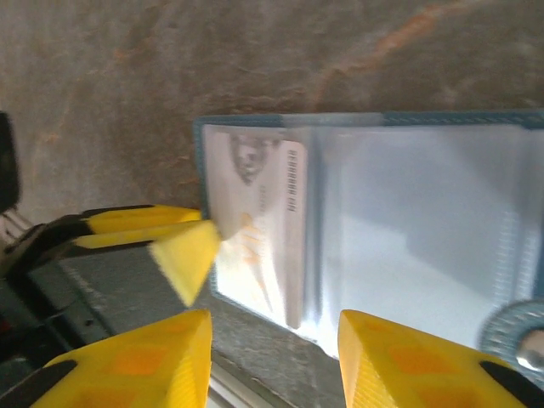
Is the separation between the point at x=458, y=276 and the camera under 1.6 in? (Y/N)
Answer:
N
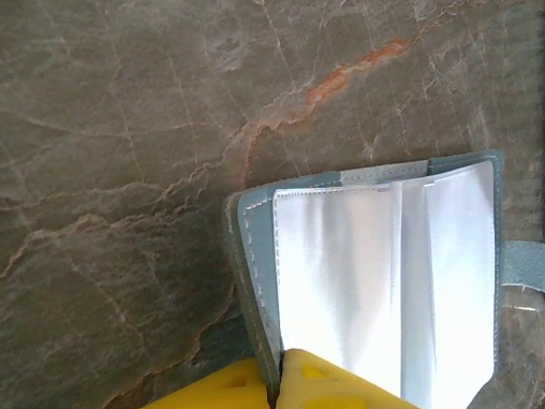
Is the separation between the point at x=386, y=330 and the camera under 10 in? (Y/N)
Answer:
Y
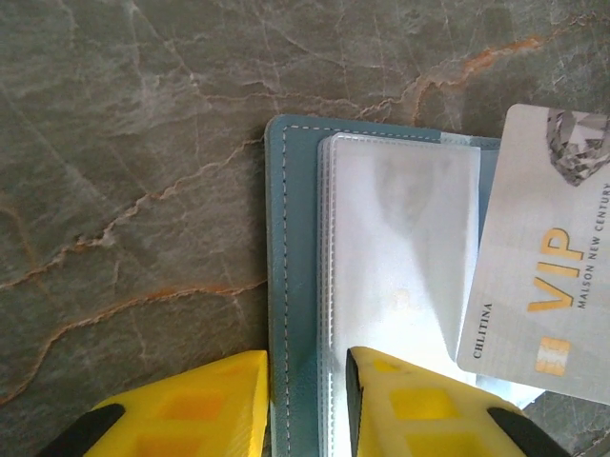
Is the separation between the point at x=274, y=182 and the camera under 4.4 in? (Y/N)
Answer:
Y
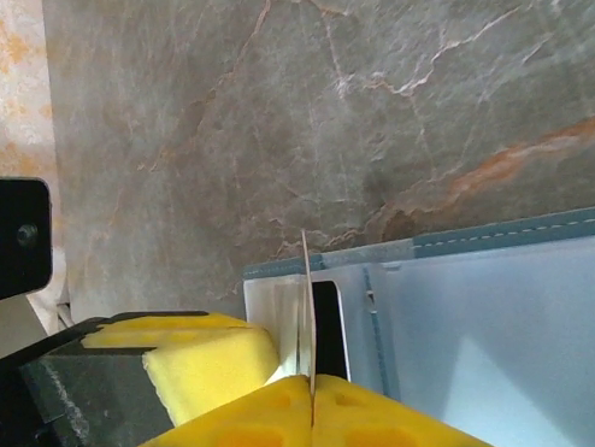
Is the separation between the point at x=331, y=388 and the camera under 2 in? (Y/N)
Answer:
N
